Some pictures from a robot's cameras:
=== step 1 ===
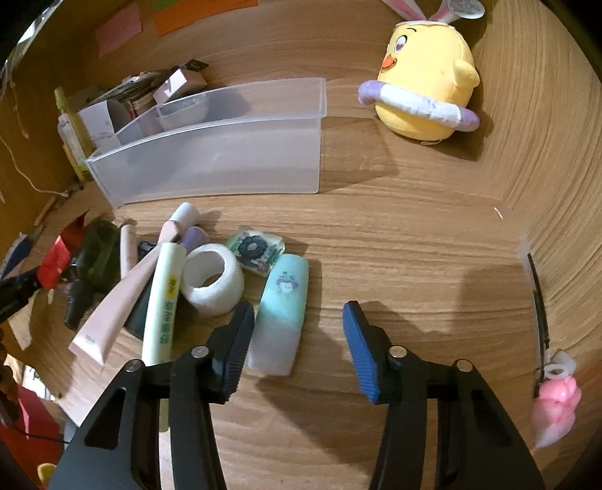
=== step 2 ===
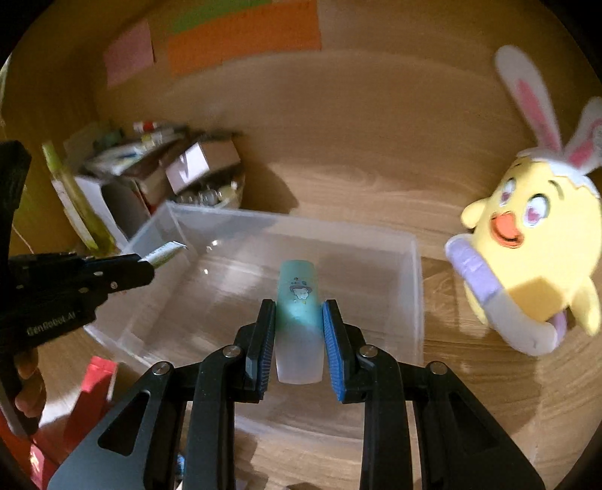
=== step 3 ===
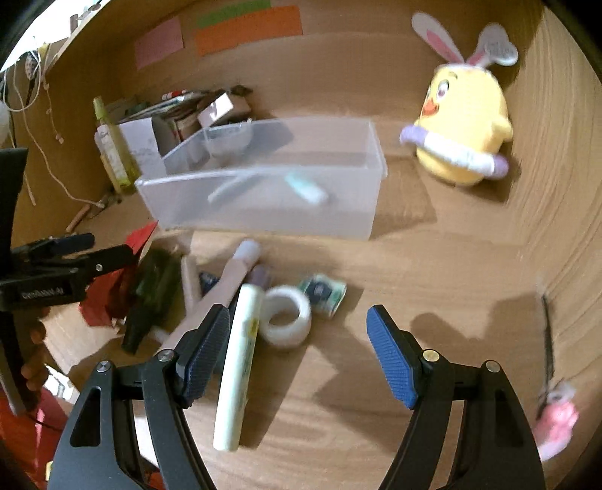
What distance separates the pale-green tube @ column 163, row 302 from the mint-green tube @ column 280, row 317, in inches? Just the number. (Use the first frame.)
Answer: 2.4
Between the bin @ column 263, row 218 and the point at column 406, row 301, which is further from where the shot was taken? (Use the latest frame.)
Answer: bin @ column 263, row 218
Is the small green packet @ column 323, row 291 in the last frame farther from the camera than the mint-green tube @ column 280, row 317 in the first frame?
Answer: Yes
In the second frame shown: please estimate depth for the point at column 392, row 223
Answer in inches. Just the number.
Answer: 11.4
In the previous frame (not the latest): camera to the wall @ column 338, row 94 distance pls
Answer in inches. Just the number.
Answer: 7.8
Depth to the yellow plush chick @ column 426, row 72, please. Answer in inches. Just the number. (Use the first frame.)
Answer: 6.4
